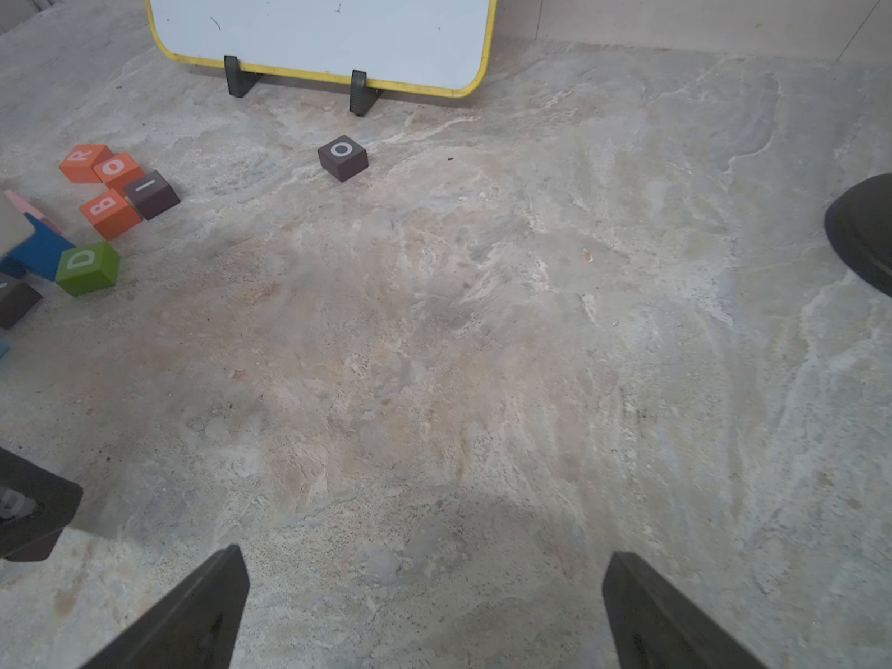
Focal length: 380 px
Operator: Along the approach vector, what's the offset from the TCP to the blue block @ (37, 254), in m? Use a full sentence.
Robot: Measured along the approach axis, the fingertips are short of the blue block @ (37, 254) by 0.213 m.
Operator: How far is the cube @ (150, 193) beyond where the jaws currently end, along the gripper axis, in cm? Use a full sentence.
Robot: To be level with the cube @ (150, 193), the gripper must still advance 26.2 cm.
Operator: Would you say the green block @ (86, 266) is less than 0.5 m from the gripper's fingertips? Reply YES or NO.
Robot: YES.
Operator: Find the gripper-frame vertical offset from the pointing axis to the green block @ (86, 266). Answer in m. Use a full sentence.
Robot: The up/down offset of the green block @ (86, 266) from the tool axis, in the end effector's frame, is 0.020 m up.
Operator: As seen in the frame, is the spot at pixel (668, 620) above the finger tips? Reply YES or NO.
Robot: NO.
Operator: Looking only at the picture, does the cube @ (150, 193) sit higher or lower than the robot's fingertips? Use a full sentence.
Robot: The cube @ (150, 193) is higher in the picture.
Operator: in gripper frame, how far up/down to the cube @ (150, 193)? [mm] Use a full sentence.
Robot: In the gripper's own frame, the vertical correction needed to align with the cube @ (150, 193) is 59 mm up.
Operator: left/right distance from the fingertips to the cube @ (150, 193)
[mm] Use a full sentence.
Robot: The lateral offset of the cube @ (150, 193) from the gripper fingertips is 224 mm left.
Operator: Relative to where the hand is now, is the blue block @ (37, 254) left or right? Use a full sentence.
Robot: In this image, the blue block @ (37, 254) sits on the gripper's left.
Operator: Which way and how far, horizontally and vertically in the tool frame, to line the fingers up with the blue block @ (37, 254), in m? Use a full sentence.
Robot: To center the blue block @ (37, 254) on the tool axis, the gripper moves 0.286 m left and 0.025 m up.
